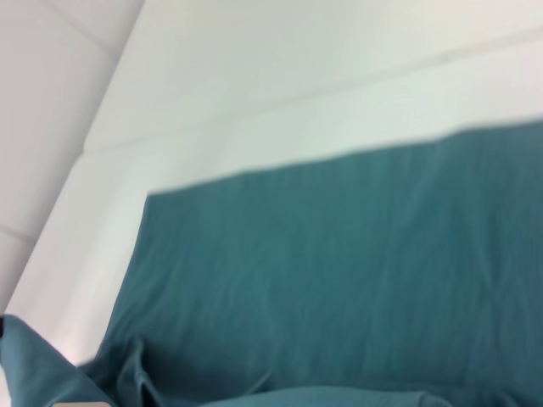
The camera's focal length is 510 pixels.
From the camera, how far is the spot at pixel [343, 194] in mm?
=> approximately 451 mm
Pick the farther one: the spot at pixel [466, 258] or the spot at pixel [360, 147].
=> the spot at pixel [360, 147]
How far back from the lens is the spot at pixel [354, 210] in mm?
=> approximately 434 mm
Depth of the spot at pixel [441, 83] from the viewer in mm?
=> approximately 432 mm
The spot at pixel [57, 103] or the spot at pixel [133, 242]: which one is farther away from the camera?
=> the spot at pixel [57, 103]
How far does the spot at pixel [466, 258] sit from the spot at pixel [360, 147] in mm?
=> approximately 152 mm
